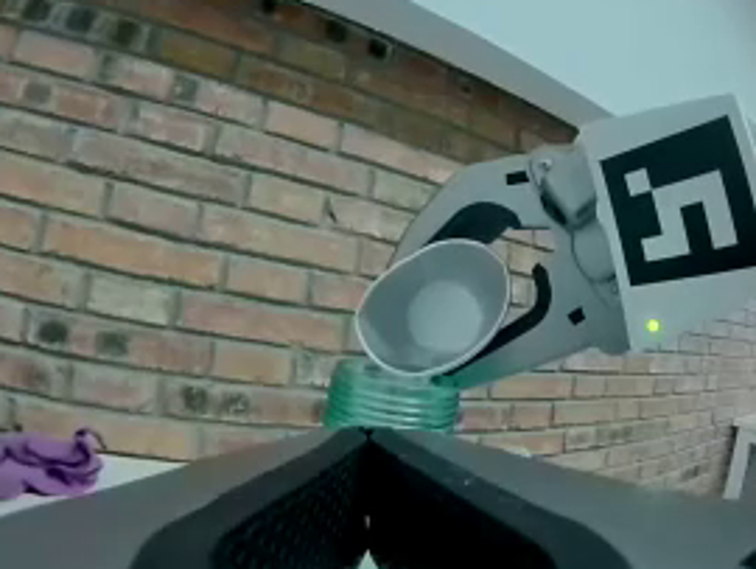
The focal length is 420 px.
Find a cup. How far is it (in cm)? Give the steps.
Position in the image: (435, 306)
Opposite edges: (392, 265), (477, 350)
Size in pixels = sqrt((477 - 392)**2 + (350 - 265)**2) = 120 px
Real size ~ 6.3 cm
Depth = focal length * real size / size in pixels = 420 * 6.3 / 120 = 22.1 cm
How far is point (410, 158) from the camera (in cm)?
69.3
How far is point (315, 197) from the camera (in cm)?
61.7
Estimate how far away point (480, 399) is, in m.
0.715
